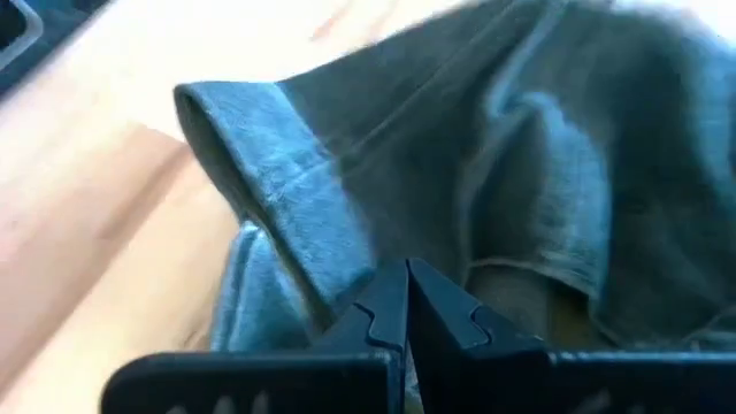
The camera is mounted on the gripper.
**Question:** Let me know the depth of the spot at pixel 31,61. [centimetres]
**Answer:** About 16.6 cm.

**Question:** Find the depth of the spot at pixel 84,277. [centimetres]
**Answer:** About 13.0 cm.

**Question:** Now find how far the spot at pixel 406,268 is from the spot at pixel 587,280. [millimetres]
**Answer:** About 61 mm.

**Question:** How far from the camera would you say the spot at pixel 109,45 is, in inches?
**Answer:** About 6.9 in.

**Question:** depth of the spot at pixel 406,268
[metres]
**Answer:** About 0.096 m.

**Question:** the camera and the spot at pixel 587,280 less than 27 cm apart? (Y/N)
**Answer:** Y.

